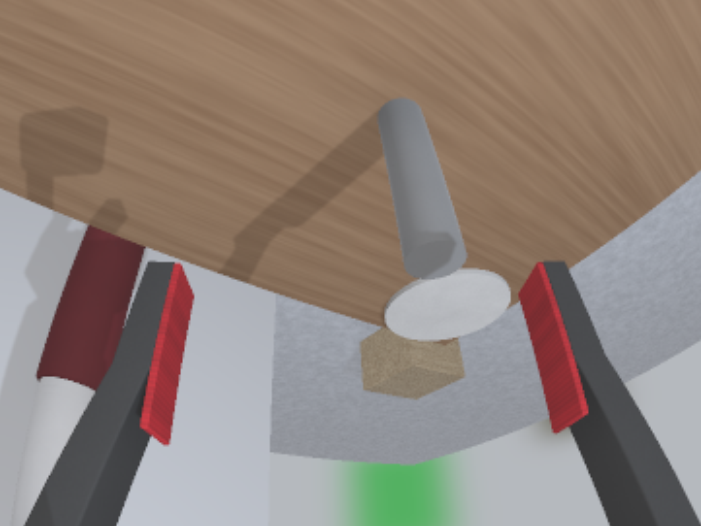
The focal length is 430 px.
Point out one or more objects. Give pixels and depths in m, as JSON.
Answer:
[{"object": "coaster", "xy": [447, 305], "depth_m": 0.311}, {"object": "cylinder", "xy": [420, 193], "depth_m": 0.141}]

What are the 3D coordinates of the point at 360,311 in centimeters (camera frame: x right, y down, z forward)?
(0.7, 3.6, 31.7)

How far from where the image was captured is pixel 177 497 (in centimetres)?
47.2

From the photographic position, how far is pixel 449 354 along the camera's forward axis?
2177mm

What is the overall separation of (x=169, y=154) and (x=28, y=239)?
494mm

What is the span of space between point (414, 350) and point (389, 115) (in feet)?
6.361

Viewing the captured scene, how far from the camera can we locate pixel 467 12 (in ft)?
0.475

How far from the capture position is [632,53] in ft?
0.512

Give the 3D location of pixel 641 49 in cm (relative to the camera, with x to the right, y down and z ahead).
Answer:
(13.9, -9.6, 15.4)

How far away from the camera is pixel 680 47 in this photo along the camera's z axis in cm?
15.1

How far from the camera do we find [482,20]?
0.484 ft

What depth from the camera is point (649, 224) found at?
5.629 feet

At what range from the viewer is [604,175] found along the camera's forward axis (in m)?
0.219
